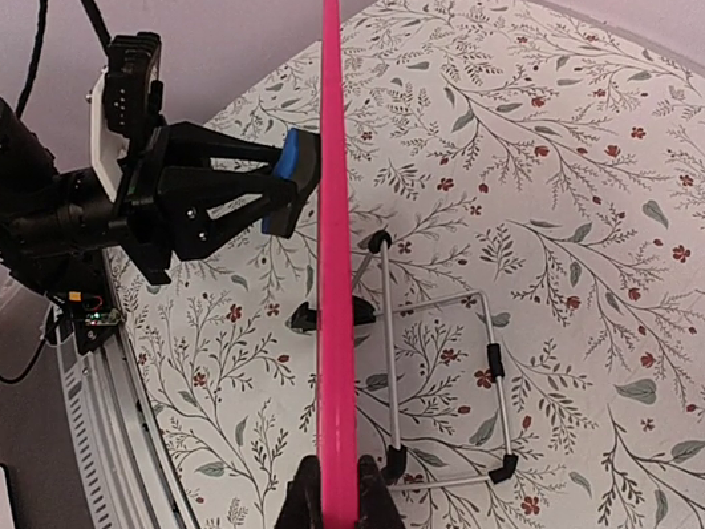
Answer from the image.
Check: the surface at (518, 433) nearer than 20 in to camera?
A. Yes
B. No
A.
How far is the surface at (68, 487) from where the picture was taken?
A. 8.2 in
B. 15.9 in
B.
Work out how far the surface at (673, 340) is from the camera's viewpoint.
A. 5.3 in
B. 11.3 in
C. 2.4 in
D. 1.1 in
B.
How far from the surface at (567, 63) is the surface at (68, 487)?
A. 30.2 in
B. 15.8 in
A.
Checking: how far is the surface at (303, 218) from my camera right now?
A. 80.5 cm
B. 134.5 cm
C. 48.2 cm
C.
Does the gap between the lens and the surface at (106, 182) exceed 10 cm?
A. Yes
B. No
A.
